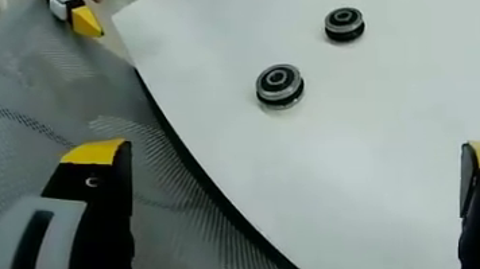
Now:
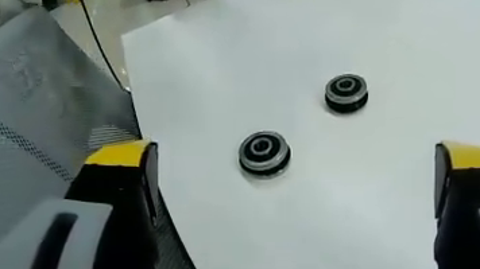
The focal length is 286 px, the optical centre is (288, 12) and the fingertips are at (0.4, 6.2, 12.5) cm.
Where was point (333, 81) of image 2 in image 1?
[331, 14]
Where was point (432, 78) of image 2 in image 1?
[419, 8]
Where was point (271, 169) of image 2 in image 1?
[287, 98]
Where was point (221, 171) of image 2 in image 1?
[239, 107]
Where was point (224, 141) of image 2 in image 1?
[237, 80]
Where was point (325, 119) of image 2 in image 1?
[328, 49]
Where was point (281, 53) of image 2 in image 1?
[275, 1]
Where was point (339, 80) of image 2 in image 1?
[336, 12]
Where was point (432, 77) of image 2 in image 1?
[419, 7]
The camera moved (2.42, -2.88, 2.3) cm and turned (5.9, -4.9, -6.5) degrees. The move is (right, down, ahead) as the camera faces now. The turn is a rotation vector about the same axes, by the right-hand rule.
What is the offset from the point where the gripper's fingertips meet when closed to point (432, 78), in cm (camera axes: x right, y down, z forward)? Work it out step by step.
Same point in image 1: (419, 8)
Lens distortion: too large to triangulate
Depth ≈ 27.7 cm
Right of the camera ≈ 15.7 cm
Down from the camera ≈ 7.2 cm
From the fingertips = (right, down, depth) - fingertips = (15.7, 7.2, 27.7) - (0.4, 6.2, 12.5) = (15.3, 1.0, 15.2) cm
If I closed now, would that point be between the fingertips? no
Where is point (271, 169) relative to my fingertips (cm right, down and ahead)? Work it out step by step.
Same point in image 1: (287, 98)
Lens distortion: too large to triangulate
Depth ≈ 20.3 cm
Right of the camera ≈ -1.4 cm
Down from the camera ≈ 12.6 cm
From the fingertips = (right, down, depth) - fingertips = (-1.4, 12.6, 20.3) - (0.4, 6.2, 12.5) = (-1.8, 6.4, 7.8) cm
If I closed now, would that point be between the fingertips? no
